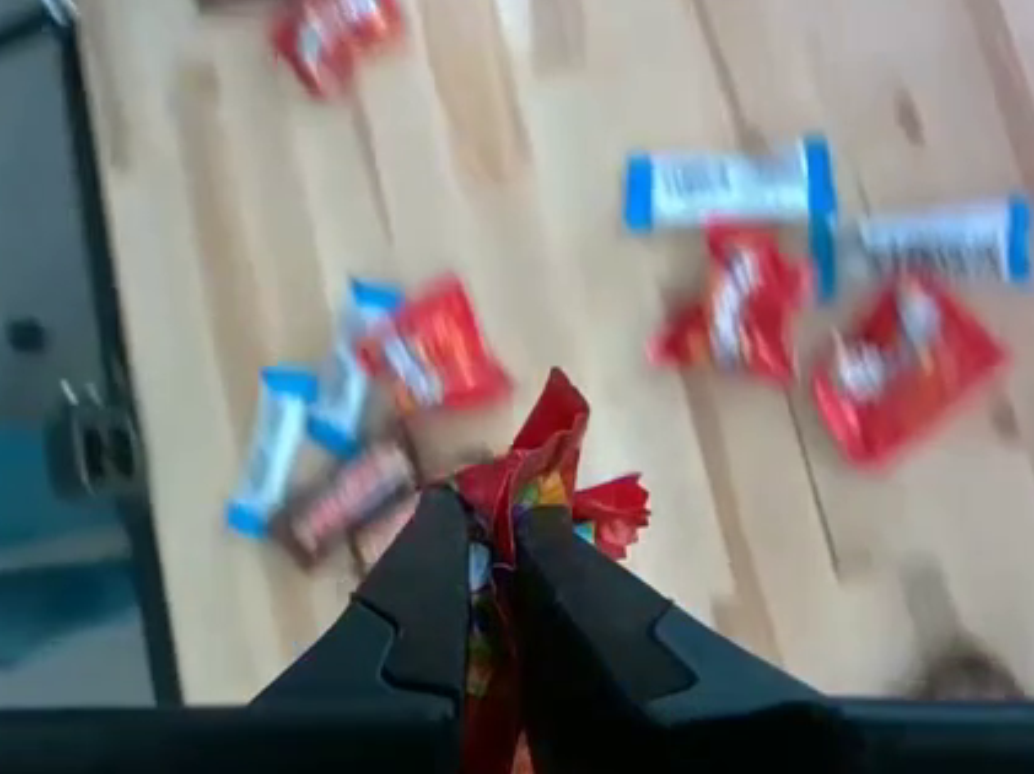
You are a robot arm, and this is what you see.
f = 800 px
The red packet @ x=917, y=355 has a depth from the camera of 342 millimeters.
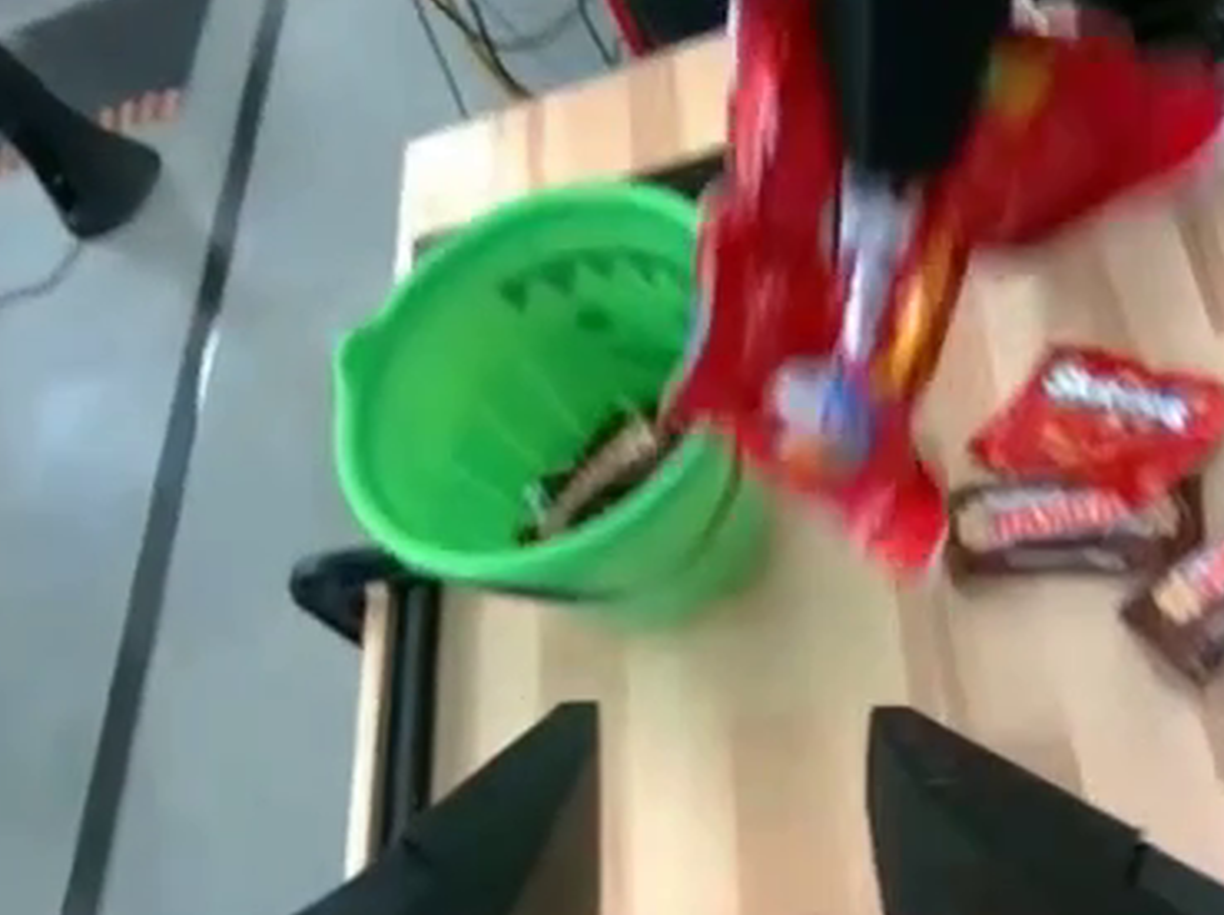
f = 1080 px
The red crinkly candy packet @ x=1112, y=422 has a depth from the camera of 427 millimeters.
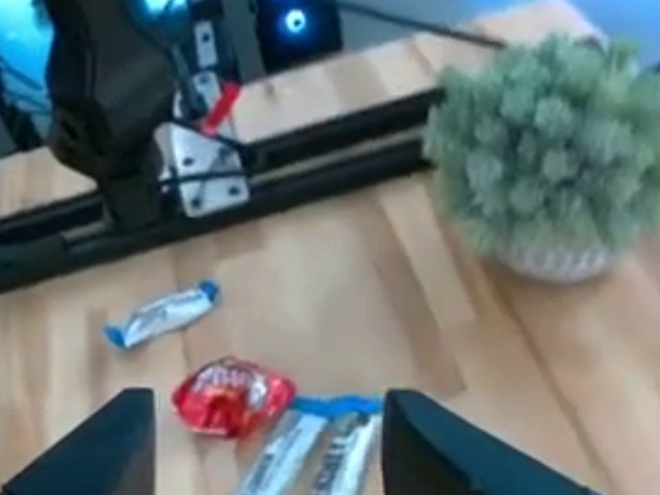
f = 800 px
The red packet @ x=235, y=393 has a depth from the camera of 486 millimeters.
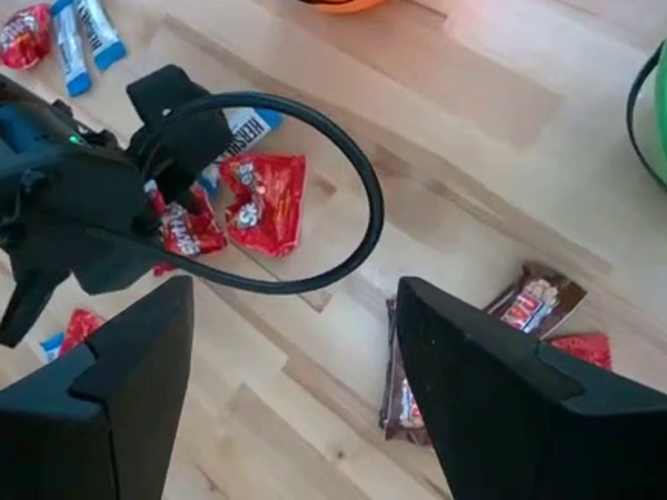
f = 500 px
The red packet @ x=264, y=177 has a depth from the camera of 390 millimeters.
